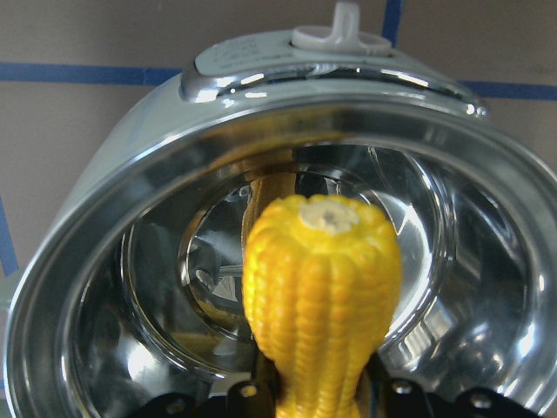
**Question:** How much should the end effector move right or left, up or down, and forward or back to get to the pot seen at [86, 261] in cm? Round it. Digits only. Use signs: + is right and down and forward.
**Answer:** -8, -4, -2

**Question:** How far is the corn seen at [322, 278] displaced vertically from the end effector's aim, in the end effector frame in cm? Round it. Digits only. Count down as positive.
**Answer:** -5

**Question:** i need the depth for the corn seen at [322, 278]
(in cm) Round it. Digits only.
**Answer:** 11

